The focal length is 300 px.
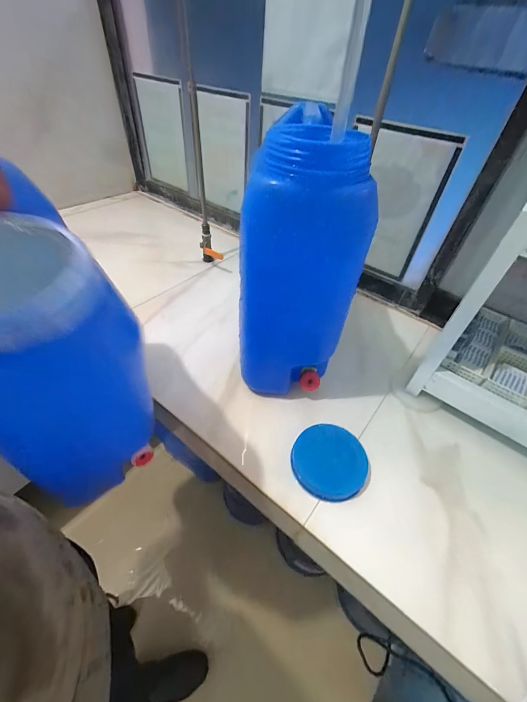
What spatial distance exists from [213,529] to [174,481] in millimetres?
275

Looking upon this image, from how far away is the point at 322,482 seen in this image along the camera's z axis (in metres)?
0.472

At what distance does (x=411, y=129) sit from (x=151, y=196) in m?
0.987

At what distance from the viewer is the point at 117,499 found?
53.69 inches

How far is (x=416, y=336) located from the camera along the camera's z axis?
798 mm

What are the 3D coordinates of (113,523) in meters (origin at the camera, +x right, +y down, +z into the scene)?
(-0.662, 0.766, 1.334)

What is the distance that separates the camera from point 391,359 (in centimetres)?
84.2

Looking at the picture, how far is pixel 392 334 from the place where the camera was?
2.752ft

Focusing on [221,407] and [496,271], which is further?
[221,407]

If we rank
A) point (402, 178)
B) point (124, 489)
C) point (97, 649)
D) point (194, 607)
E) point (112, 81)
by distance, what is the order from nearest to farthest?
point (97, 649) < point (402, 178) < point (112, 81) < point (194, 607) < point (124, 489)

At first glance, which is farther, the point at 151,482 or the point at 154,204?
the point at 151,482

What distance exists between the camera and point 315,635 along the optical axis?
42.58 inches

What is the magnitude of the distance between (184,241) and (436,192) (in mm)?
731

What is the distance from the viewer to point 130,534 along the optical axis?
1.326 metres

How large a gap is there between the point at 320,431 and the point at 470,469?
26.5cm

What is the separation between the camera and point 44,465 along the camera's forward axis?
35.7cm

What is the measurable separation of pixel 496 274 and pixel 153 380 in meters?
0.617

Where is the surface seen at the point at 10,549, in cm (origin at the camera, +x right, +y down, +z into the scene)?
(-24.0, 18.9, 28.6)

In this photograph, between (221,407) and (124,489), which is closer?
(221,407)

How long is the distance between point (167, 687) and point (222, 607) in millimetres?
354

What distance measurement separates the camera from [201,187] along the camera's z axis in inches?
50.96

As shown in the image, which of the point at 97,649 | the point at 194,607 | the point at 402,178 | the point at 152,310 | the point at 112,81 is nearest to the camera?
the point at 97,649

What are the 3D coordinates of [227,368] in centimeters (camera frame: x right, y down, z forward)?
(-7.5, 3.7, 62.8)
